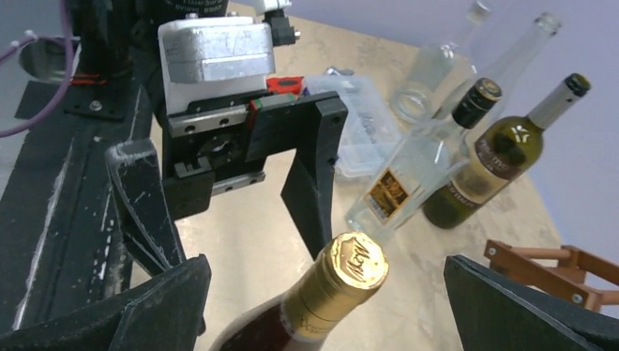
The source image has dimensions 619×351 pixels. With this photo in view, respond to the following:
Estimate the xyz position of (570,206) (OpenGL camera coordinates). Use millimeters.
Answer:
(483, -58, -721)

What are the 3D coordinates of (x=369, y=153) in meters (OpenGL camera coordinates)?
(0.094, 0.034, -0.625)

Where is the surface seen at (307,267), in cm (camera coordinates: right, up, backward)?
(-0.2, -11.6, -52.3)

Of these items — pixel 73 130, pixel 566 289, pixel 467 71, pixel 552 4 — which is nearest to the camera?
pixel 566 289

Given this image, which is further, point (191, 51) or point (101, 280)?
point (101, 280)

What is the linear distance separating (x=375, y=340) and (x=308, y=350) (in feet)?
0.988

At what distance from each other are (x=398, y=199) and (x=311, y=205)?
0.736 feet

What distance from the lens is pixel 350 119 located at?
66.2cm

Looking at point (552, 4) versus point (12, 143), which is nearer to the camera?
point (12, 143)

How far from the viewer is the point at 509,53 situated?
1.777 feet

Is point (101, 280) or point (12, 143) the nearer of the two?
point (101, 280)

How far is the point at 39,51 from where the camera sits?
576 millimetres

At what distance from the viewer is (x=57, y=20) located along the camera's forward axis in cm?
61.8

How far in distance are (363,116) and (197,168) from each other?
0.466 metres

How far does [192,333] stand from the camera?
129 millimetres

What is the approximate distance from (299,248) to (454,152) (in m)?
0.232

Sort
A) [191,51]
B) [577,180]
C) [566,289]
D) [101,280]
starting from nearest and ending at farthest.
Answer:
[191,51], [566,289], [101,280], [577,180]

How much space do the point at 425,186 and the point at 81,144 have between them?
42.2 cm

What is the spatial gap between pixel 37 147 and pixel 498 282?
1.772 feet

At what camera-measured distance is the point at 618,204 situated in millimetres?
641

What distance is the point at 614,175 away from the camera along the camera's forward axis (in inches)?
25.67

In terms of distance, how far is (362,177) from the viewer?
2.095 ft

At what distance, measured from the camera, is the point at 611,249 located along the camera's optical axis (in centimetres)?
64.5
